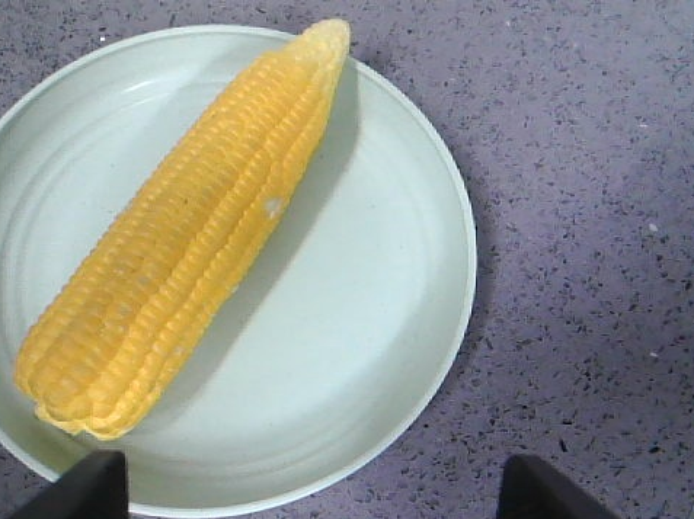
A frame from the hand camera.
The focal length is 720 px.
1. From the jaws, how far left or right is the golden cob near 101,356? No need to be exact.
left 3 inches
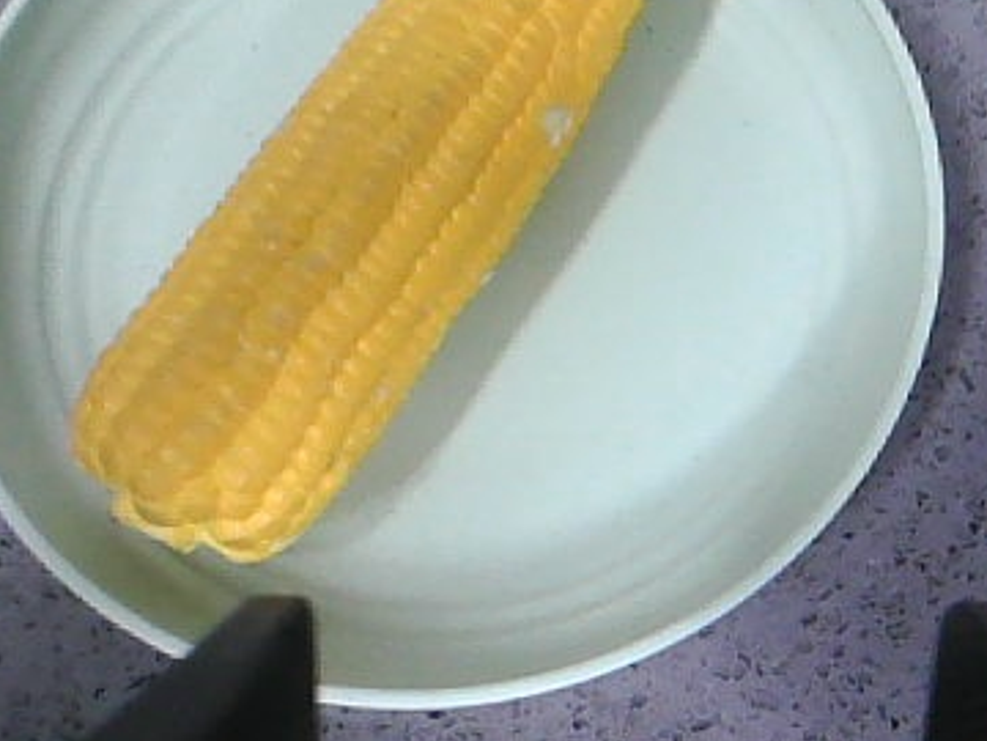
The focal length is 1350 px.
2. From the jaws, how far left or right is the golden cob near 283,341? No need to be exact.
left 2 inches
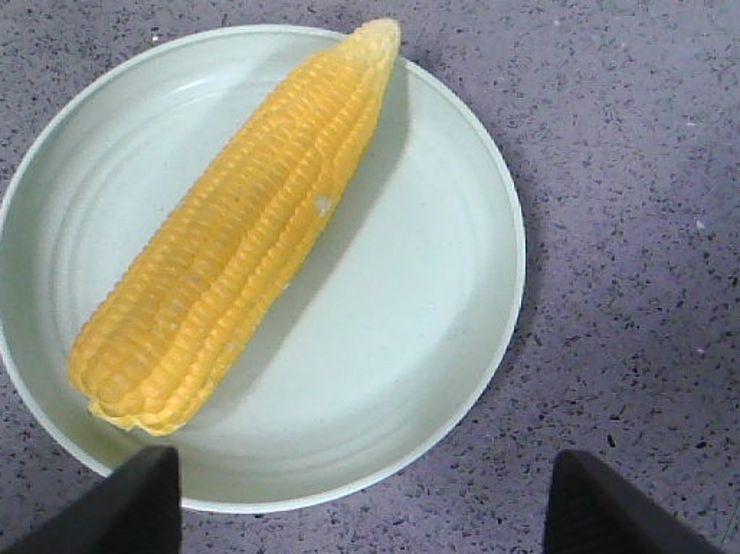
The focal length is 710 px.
3. From the jaws, how far left or right is the golden cob near 154,351? No need to be exact.
left 3 inches
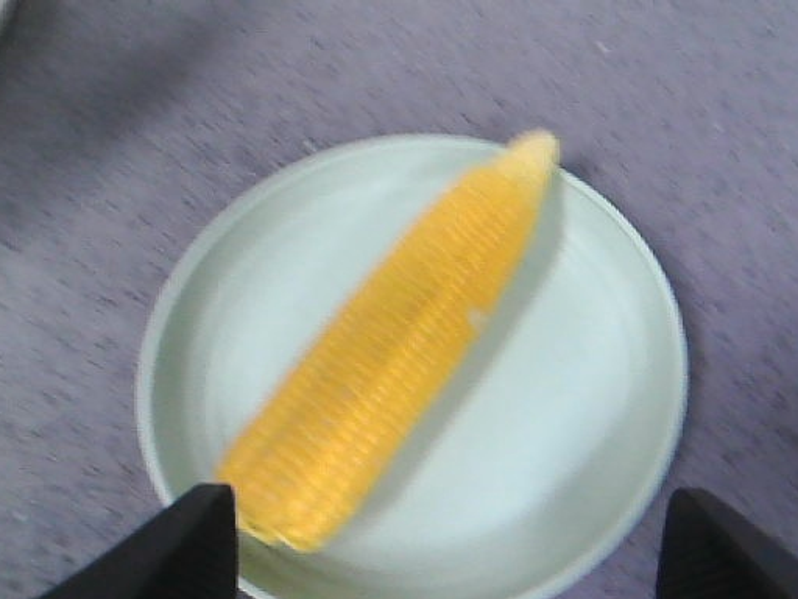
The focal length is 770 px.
4. From the jaws, how far left or right is the golden cob near 304,464? No need to be exact.
left 2 inches
